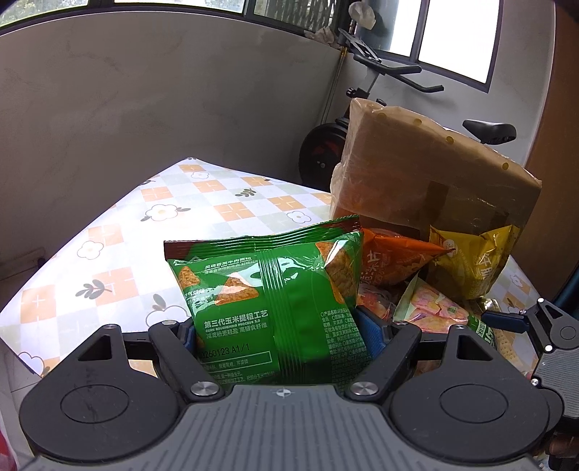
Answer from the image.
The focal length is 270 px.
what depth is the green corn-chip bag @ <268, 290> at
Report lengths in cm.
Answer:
11.9 centimetres
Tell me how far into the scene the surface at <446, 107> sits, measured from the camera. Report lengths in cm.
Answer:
106.8 centimetres
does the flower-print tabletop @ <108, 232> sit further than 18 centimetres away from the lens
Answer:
yes
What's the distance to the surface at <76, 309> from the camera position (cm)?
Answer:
22.9 centimetres
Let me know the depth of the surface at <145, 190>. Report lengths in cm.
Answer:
46.5 centimetres
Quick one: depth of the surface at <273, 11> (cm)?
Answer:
111.0 centimetres
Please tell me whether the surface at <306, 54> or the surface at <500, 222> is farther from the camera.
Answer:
the surface at <306, 54>
